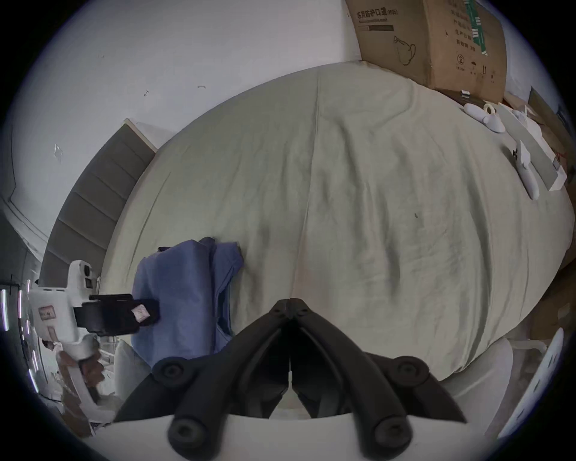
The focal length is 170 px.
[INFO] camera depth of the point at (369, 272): 15 centimetres.
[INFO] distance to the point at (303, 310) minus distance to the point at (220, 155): -28 centimetres.
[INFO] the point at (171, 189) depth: 40 centimetres.
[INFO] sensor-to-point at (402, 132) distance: 22 centimetres.
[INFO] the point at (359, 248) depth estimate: 17 centimetres.
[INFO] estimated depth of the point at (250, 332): 7 centimetres.
